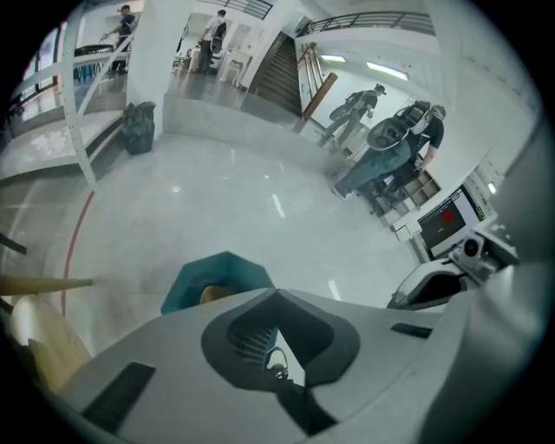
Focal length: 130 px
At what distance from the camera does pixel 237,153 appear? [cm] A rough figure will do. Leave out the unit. 99
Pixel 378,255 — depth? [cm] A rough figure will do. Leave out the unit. 127
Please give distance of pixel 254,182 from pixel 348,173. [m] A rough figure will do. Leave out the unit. 1.09
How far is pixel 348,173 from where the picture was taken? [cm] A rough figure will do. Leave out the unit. 133
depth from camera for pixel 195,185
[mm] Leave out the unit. 634
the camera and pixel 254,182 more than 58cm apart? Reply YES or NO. YES.
